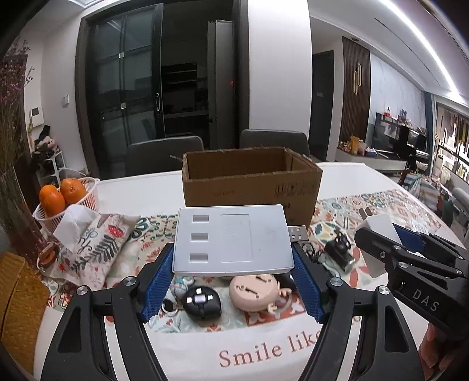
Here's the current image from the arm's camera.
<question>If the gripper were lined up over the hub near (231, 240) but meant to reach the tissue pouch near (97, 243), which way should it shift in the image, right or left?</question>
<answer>left</answer>
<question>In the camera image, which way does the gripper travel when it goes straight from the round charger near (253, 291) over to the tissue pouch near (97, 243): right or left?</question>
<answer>left</answer>
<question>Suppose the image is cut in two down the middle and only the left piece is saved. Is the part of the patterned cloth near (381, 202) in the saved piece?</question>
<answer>no</answer>
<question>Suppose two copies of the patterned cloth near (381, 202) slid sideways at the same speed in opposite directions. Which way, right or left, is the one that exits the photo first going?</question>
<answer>right</answer>
